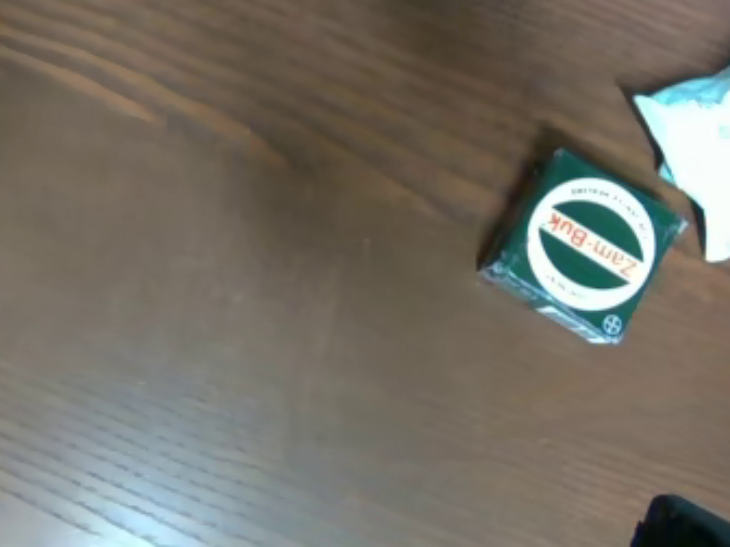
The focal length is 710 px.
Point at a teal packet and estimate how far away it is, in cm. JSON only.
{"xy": [581, 250], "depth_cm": 29.6}
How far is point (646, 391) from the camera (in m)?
0.320
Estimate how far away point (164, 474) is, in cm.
30.7
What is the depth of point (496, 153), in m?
0.324
